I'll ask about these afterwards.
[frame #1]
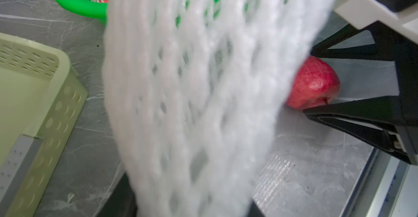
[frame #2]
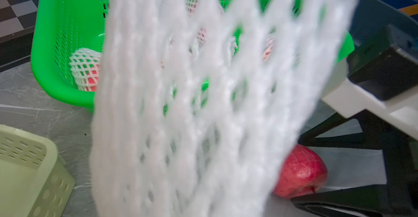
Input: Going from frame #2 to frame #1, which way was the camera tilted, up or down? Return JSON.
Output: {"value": "down"}
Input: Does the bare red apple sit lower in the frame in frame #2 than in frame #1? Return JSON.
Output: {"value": "yes"}
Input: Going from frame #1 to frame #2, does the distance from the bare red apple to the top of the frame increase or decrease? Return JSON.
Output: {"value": "increase"}
